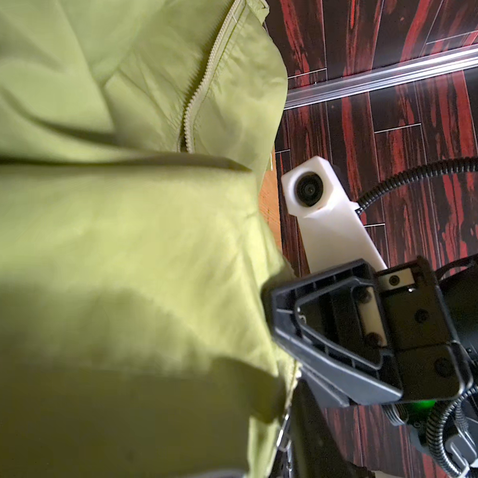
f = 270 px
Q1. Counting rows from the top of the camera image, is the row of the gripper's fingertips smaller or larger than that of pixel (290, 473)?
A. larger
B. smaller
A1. B

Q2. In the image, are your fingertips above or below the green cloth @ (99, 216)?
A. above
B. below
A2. B

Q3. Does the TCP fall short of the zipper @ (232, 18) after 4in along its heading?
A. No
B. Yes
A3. B

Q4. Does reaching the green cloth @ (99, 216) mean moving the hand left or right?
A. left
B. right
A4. A

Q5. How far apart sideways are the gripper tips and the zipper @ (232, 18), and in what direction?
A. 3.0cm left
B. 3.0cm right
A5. A

